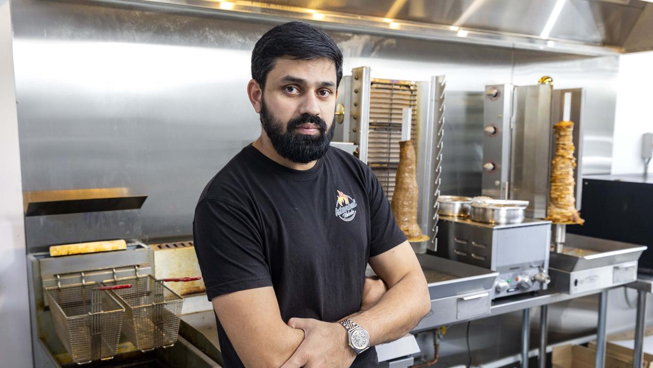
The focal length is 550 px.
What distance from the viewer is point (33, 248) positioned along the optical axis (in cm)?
227

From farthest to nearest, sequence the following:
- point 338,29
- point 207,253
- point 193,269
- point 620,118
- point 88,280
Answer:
point 620,118
point 338,29
point 193,269
point 88,280
point 207,253

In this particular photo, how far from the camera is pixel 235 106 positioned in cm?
274

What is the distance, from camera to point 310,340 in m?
1.28

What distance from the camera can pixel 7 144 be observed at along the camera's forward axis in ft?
7.19

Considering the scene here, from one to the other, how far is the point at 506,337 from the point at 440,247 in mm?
1397

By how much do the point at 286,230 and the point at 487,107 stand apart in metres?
2.48

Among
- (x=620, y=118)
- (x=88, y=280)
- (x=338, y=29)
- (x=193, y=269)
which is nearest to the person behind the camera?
(x=88, y=280)

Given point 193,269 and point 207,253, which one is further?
point 193,269

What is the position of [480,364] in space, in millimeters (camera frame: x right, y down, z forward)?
(1076, 1254, 3820)

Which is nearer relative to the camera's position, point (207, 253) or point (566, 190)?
point (207, 253)

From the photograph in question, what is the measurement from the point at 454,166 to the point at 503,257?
1.02m

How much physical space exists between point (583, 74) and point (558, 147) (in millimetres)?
1286

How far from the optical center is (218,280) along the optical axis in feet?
4.10

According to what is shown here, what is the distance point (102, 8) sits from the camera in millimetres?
2332

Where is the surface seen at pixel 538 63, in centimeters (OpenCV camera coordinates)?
(151, -86, 390)

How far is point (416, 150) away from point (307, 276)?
5.30 ft

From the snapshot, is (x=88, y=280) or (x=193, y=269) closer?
(x=88, y=280)

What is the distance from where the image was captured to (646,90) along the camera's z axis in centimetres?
443

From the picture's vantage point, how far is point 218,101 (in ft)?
8.84

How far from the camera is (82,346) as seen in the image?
5.58 ft

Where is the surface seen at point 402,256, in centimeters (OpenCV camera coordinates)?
(22, 21, 160)

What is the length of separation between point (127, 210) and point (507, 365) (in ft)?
9.59
